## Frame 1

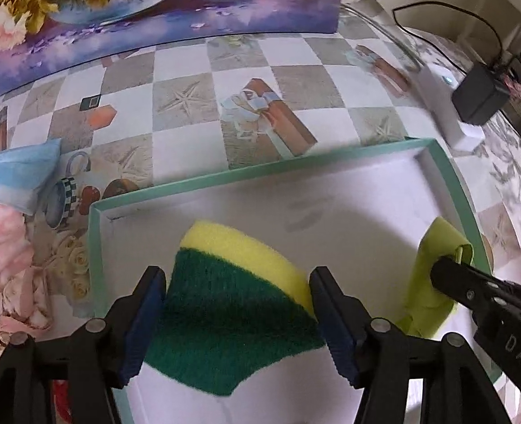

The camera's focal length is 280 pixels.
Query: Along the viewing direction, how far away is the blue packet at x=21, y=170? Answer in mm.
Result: About 178 millimeters.
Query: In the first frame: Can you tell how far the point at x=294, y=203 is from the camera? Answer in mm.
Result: About 209 millimeters.
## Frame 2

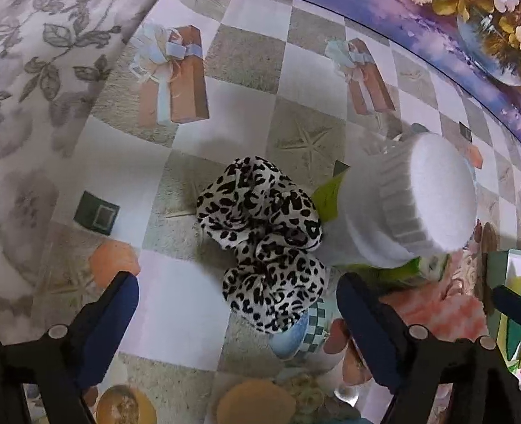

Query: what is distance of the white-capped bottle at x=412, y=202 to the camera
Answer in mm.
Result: About 88 millimeters.
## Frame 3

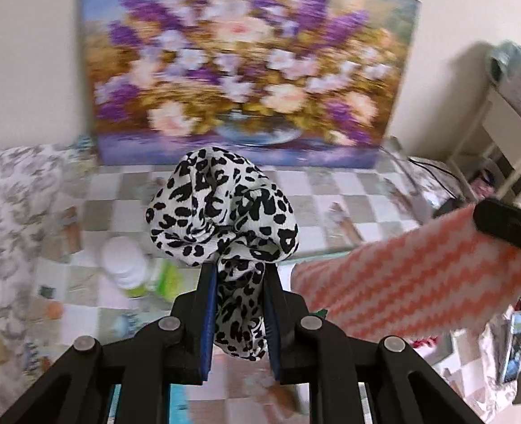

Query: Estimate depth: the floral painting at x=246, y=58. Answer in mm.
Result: About 407 millimeters.
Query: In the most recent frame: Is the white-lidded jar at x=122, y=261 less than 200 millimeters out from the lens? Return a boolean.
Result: False
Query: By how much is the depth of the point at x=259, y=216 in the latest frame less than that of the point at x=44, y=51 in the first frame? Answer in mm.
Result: 115 millimeters.
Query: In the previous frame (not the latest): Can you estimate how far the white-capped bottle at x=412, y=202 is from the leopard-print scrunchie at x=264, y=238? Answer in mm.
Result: About 81 millimeters.
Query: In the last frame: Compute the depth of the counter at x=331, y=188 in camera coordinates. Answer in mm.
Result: About 550 millimeters.
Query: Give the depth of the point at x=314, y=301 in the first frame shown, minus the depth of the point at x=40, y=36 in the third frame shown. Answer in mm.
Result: -212 millimeters.
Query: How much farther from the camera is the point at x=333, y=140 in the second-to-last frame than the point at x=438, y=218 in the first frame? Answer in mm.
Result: 54 millimeters.
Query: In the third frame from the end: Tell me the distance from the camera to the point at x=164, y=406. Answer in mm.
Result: About 149 millimeters.
